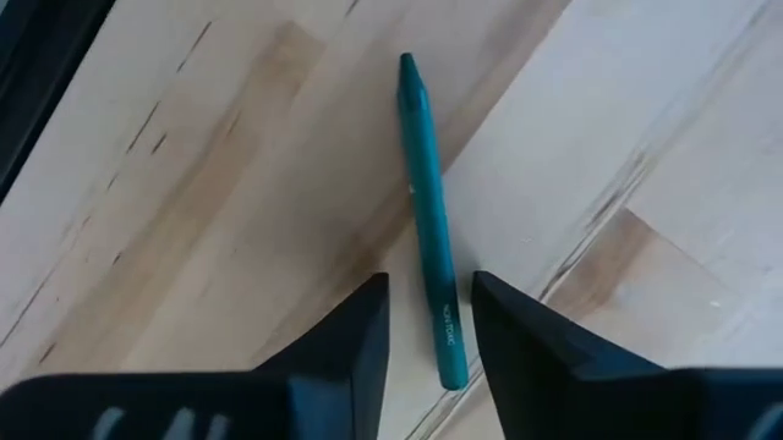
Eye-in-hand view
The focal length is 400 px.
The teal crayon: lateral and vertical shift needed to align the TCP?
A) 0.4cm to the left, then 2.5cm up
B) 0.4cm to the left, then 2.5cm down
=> A
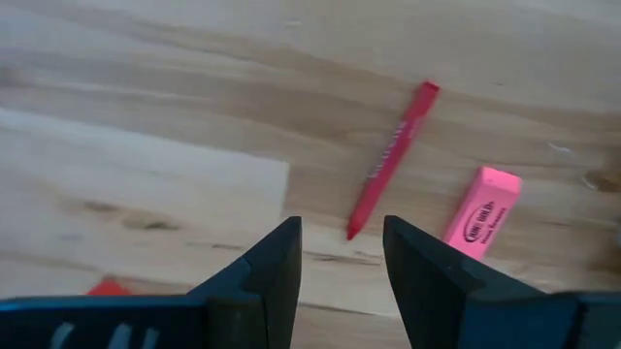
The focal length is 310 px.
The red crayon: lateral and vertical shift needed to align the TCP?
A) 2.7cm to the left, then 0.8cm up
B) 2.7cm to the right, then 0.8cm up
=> B
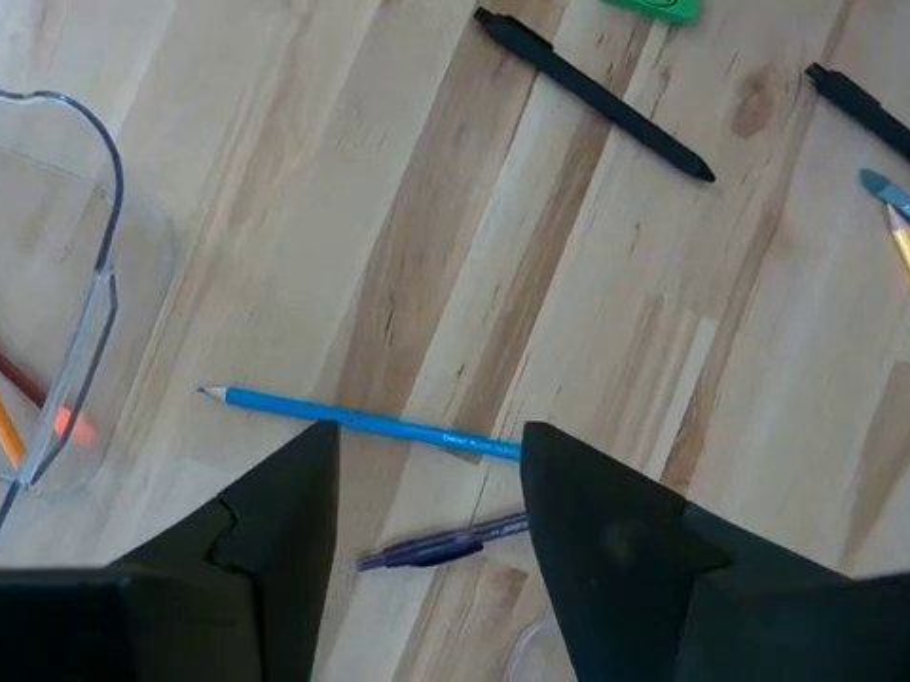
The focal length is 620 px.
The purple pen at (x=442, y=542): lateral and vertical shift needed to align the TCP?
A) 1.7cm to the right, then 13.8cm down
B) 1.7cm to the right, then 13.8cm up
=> A
